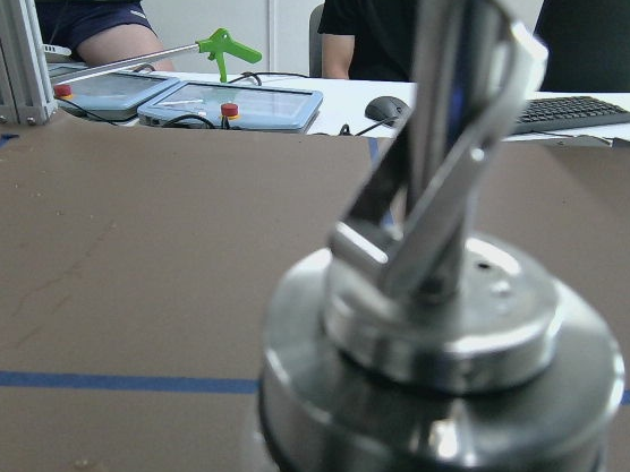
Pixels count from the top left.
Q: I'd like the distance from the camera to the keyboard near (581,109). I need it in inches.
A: 42.3 inches
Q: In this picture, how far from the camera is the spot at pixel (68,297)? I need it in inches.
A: 13.5 inches
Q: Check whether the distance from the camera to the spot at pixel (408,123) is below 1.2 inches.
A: nope
